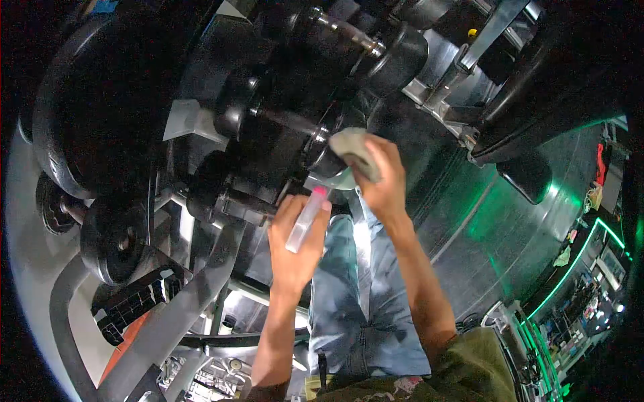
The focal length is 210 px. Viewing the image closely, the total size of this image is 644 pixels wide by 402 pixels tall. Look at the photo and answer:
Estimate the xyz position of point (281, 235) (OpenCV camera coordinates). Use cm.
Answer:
(-4.9, 3.5, 24.6)

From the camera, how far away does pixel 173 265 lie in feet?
3.159

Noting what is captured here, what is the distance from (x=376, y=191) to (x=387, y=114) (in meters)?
0.717

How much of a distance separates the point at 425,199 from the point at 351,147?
885 millimetres

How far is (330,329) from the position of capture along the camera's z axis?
47.2 centimetres

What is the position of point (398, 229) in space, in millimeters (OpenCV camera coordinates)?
(120, 37, 303)

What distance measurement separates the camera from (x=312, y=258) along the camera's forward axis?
238 millimetres

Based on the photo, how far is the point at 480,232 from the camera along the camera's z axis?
1.083m

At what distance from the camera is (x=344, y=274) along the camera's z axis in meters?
0.688

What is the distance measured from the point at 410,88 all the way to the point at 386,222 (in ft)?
2.396

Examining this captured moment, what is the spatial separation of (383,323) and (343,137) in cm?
41.4

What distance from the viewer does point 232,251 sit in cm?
88.9

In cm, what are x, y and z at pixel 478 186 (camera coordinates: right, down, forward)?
(91.7, -11.6, 94.5)

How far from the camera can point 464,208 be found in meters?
1.008

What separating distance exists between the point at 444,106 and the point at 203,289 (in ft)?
4.139

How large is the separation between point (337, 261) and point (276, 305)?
524 mm

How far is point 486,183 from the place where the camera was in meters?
0.931

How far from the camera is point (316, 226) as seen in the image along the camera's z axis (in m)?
0.243
